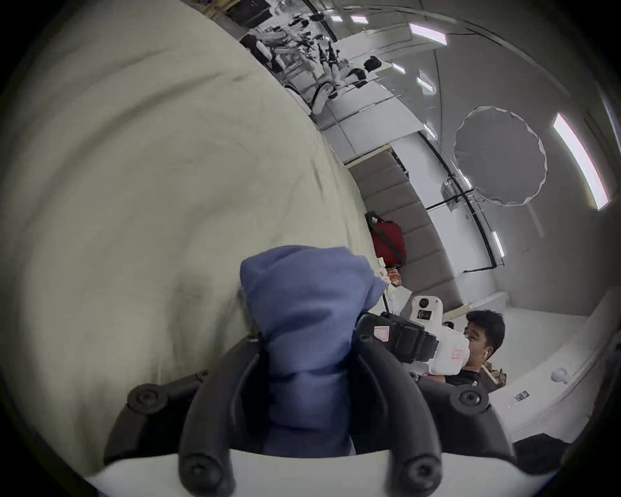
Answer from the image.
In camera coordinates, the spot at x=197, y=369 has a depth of 7.0 cm.
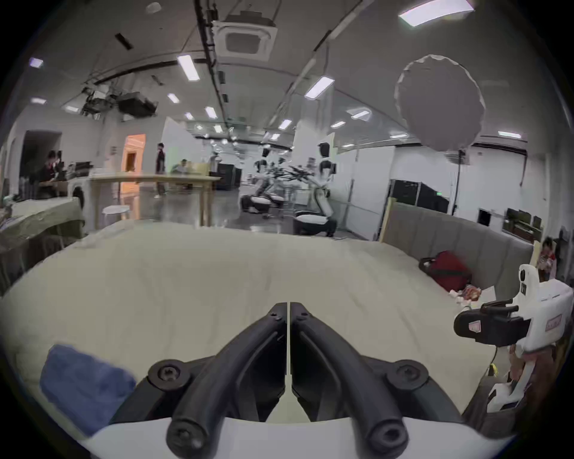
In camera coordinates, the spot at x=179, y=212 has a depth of 299.4 cm.
